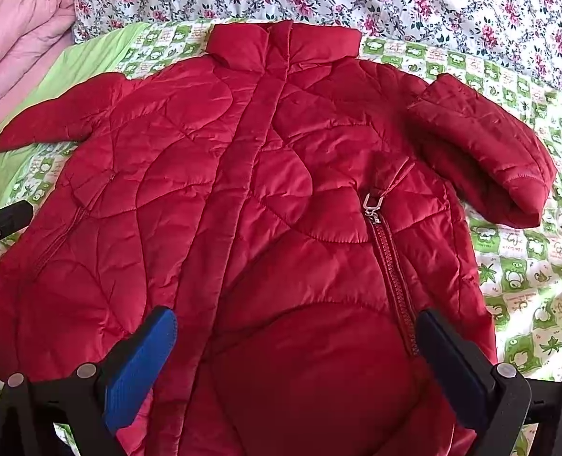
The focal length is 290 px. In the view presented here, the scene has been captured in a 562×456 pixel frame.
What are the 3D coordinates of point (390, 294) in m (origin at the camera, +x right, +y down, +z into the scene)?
(0.084, 0.051, 0.211)

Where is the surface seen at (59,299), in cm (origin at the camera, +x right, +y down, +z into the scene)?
(-21.7, 7.1, 22.1)

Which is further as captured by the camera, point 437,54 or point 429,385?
point 437,54

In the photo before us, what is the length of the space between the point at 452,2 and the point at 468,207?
40.5 cm

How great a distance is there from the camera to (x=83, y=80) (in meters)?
0.513

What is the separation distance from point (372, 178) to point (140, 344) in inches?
10.09

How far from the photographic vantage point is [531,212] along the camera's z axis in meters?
0.212

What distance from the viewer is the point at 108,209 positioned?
11.02 inches

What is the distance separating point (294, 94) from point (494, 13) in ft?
1.498

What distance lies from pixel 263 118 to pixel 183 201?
14.8 centimetres

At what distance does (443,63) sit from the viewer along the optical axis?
41.3 cm

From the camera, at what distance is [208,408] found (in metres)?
0.179

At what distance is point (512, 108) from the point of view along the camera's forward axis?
0.377 meters

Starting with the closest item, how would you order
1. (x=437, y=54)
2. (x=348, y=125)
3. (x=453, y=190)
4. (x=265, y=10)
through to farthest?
(x=453, y=190) → (x=348, y=125) → (x=437, y=54) → (x=265, y=10)

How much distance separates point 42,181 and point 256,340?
1.410 ft

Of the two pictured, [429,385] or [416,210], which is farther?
[416,210]

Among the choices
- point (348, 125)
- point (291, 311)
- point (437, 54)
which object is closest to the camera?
point (291, 311)

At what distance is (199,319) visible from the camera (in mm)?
223

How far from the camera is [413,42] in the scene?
1.451 feet

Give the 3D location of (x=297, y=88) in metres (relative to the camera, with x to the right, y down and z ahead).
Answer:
(0.023, -0.203, 0.394)

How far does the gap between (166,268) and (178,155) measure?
136 millimetres

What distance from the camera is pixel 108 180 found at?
30.2 centimetres

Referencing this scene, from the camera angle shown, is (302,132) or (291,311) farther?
(302,132)
